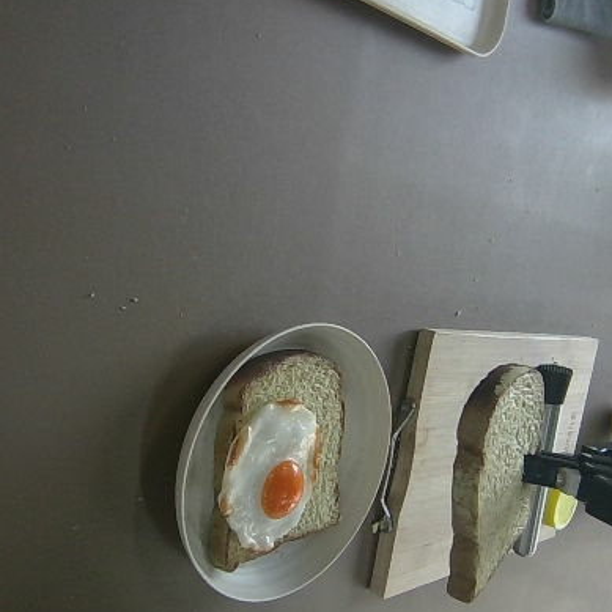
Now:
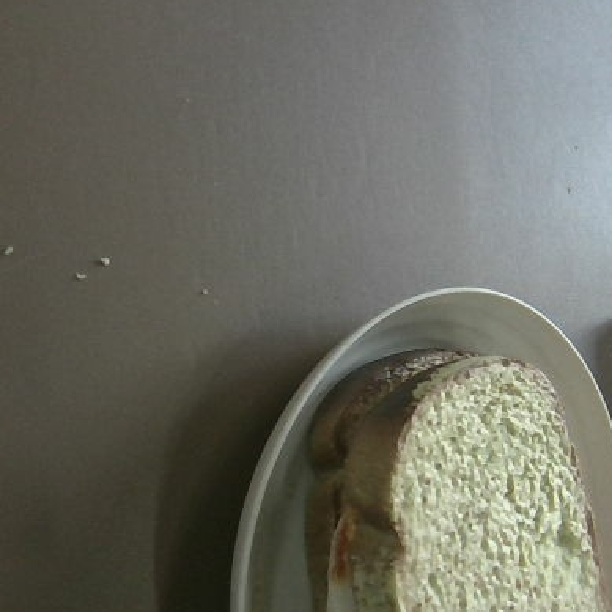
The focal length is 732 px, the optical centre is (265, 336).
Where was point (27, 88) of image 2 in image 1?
[105, 229]
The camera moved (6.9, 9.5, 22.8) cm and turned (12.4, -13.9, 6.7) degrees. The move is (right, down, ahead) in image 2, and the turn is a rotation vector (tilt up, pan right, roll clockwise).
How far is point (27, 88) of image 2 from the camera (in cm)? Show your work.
Match in image 1: (105, 229)
Lens distortion: small
Corrected for the turn = (105, 229) rotated by (-12.4, 13.9, -6.7) degrees = (284, 398)
Parallax in y = 398 - 88 = 310 px
Pixels from centre = 398 - 336 = 62 px
Depth = (focal length * move down - pixels from centre * move ahead) / parallax = (732 * 9.5 - 62 * 22.8) / 310 = (6954 - 1413.6) / 310 = 5540.4 / 310 = 17.9 cm
